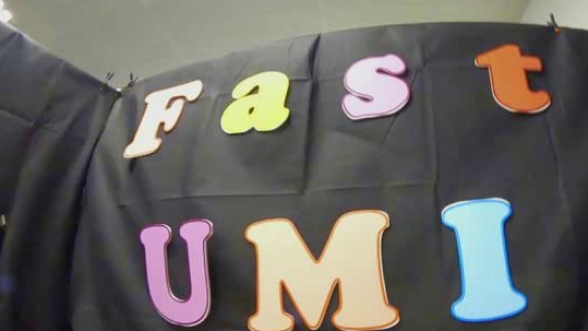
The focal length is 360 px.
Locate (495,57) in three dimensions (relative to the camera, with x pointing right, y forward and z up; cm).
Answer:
(55.1, 87.1, 39.7)

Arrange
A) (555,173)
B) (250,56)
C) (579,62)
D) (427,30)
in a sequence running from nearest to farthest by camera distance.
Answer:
(555,173) → (579,62) → (427,30) → (250,56)

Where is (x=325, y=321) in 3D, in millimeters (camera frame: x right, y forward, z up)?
(52, 706, -389)

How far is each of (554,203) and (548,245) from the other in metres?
0.12

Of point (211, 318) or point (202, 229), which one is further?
point (202, 229)

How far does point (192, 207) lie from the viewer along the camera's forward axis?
3.158 ft

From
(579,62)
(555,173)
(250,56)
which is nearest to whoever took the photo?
(555,173)

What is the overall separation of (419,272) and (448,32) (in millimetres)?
847

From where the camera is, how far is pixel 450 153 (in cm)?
78.4

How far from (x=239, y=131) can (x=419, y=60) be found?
0.57 m

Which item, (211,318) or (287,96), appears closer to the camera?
(211,318)

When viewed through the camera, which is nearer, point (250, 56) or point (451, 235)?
point (451, 235)

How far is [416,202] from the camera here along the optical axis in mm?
759

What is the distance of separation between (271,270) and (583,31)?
1.30m

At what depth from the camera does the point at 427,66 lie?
0.93 m

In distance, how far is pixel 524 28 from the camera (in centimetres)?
90.0

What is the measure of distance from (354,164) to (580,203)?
1.868ft

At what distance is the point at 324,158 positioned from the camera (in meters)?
0.90

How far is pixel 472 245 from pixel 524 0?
2323mm

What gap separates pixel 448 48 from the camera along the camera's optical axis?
3.091 ft

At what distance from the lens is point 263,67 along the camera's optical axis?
3.806 feet

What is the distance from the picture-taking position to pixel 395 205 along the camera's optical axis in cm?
77.3

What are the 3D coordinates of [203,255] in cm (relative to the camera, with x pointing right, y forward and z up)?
(-24.8, 86.9, -24.4)
